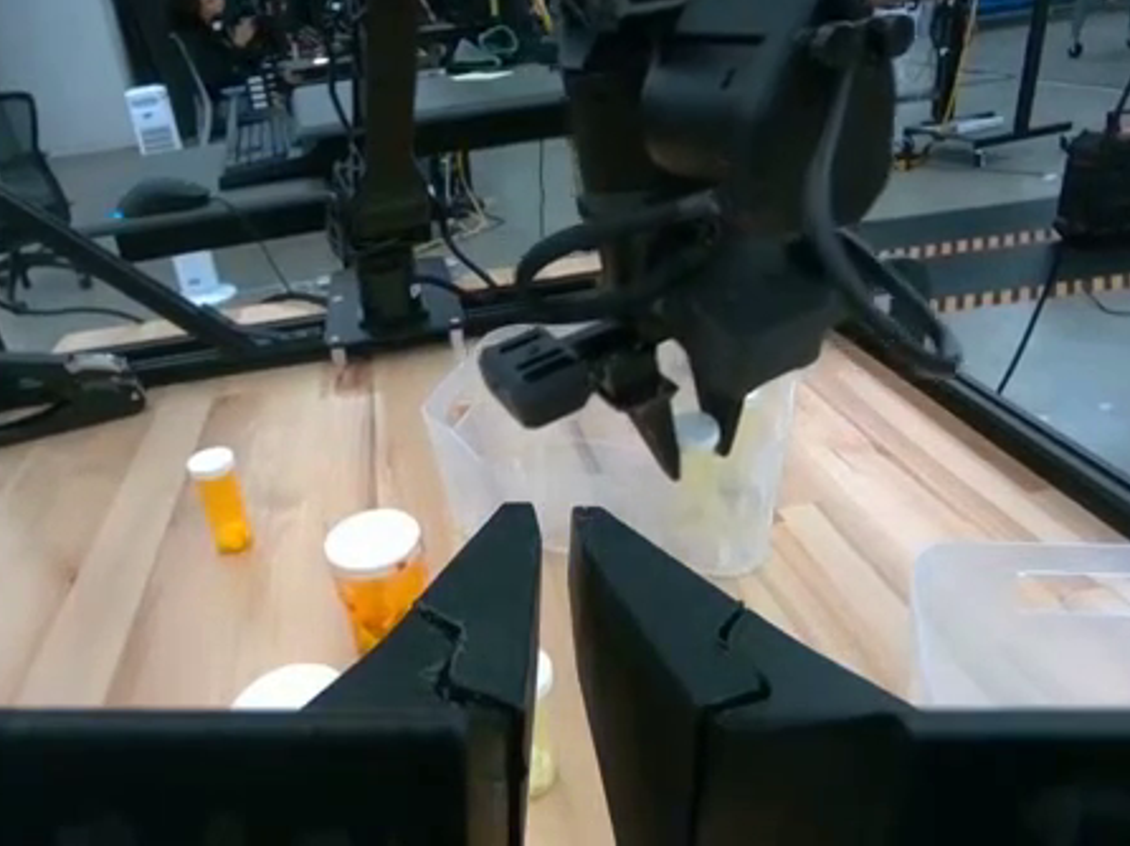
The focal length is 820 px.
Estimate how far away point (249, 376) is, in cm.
72.1
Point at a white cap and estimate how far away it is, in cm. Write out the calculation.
Location: (373, 540)
Endpoints: (325, 543), (419, 543)
Size in the image = 419 − 325 = 94 px
True size ≈ 4.3 cm
Distance from the camera = focal length × true size / size in the image = 820 × 4.3 / 94 = 37.5 cm
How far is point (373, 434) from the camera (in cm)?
60.4
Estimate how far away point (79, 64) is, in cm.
503.8
